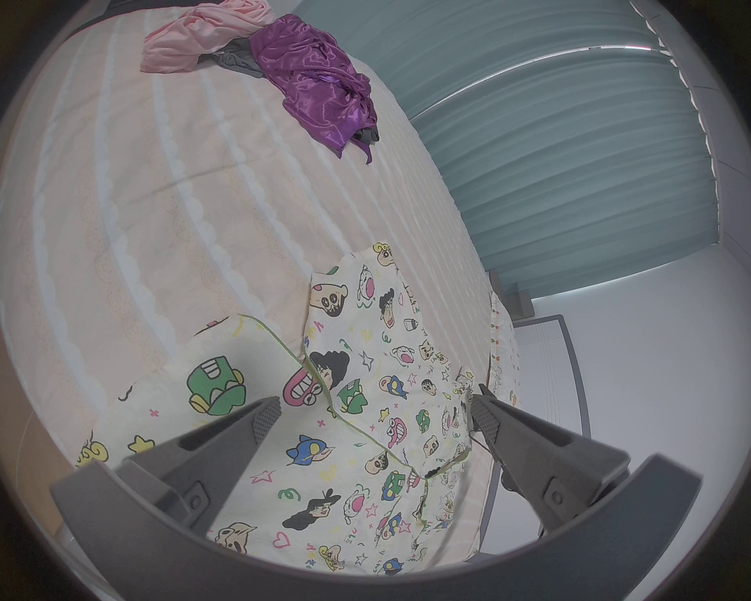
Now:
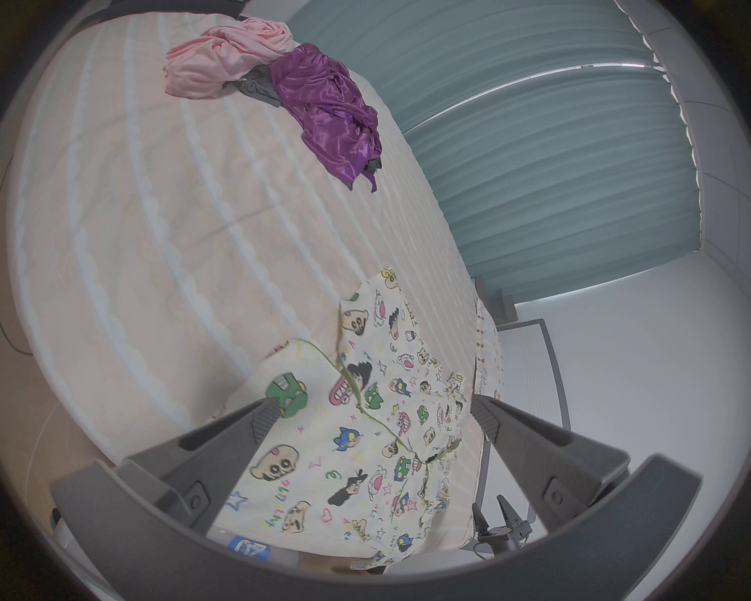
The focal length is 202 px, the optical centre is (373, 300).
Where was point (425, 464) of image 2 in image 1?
[424, 479]
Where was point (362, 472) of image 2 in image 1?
[331, 493]
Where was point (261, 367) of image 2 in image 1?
[189, 346]
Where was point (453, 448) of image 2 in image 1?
[462, 459]
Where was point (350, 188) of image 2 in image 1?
[338, 155]
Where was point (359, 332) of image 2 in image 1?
[333, 313]
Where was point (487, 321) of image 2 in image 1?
[503, 315]
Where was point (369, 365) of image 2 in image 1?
[344, 356]
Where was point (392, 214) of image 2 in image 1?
[391, 189]
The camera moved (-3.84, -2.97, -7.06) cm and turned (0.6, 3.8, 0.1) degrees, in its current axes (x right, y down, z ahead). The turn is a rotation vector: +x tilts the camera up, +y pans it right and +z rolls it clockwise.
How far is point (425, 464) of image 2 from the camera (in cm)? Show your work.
Same point in image 1: (424, 479)
Lens distortion: too large to triangulate
Estimated depth ≈ 36.4 cm
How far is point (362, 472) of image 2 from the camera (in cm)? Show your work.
Same point in image 1: (331, 493)
Lens distortion: too large to triangulate
Estimated depth ≈ 23.6 cm
